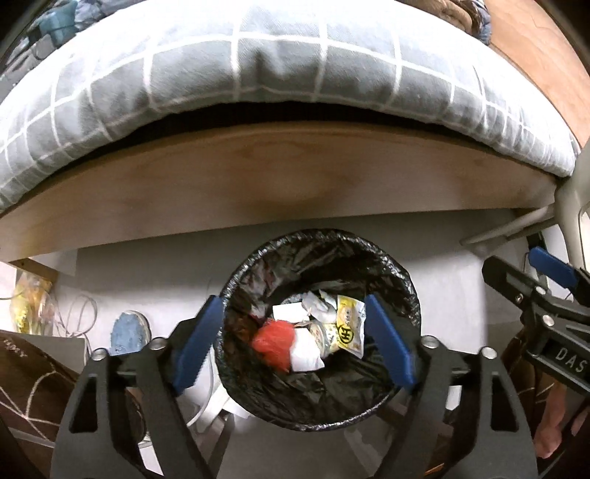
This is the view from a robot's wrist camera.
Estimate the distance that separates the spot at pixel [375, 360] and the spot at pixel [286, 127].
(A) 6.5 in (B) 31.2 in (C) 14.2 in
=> (C) 14.2 in
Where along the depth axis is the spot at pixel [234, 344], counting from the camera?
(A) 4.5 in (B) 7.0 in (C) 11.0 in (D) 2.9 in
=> (C) 11.0 in
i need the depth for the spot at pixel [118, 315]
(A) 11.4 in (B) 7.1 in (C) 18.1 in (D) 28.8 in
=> (C) 18.1 in
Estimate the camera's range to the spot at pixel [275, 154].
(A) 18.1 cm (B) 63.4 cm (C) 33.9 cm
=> (A) 18.1 cm
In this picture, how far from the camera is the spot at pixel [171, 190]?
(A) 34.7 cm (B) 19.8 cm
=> (B) 19.8 cm
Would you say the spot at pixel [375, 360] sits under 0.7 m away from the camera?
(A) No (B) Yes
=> (B) Yes
